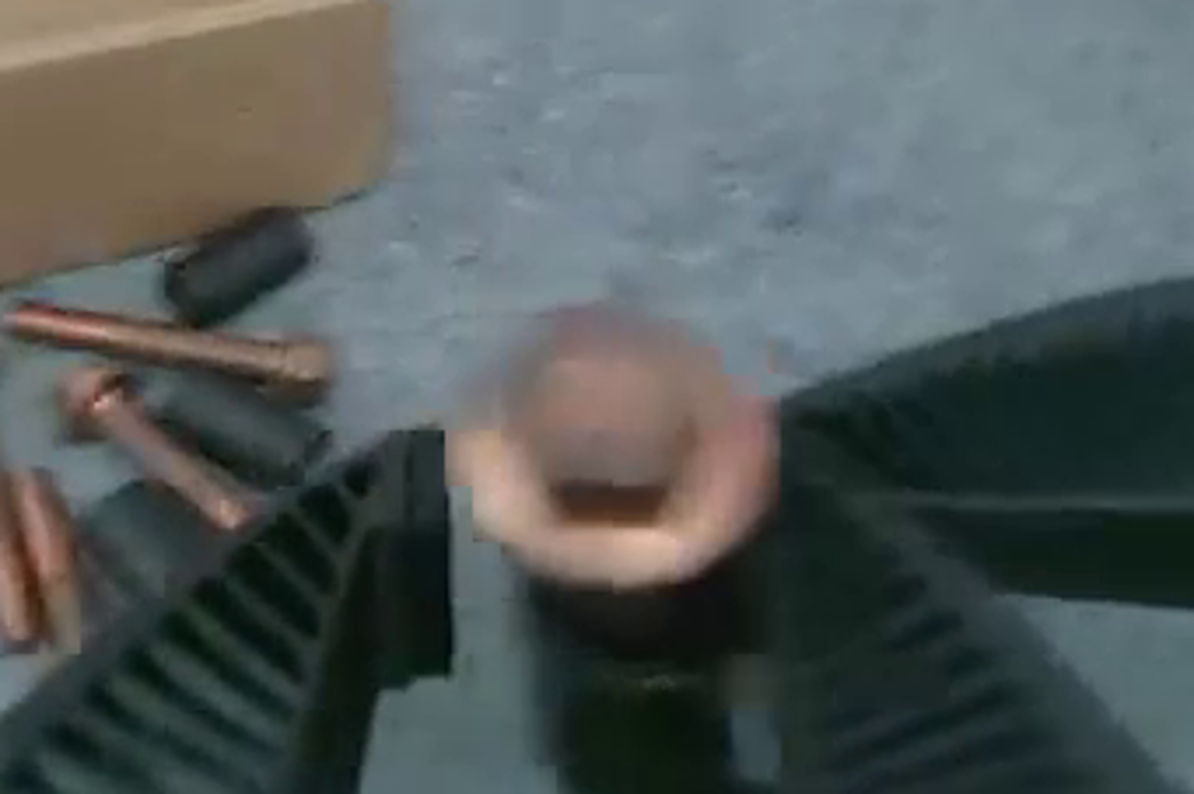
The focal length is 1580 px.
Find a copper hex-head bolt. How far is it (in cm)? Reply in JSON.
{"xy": [288, 362], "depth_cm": 34.7}
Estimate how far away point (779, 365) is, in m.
0.379
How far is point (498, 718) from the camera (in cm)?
30.6
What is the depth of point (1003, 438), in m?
0.125
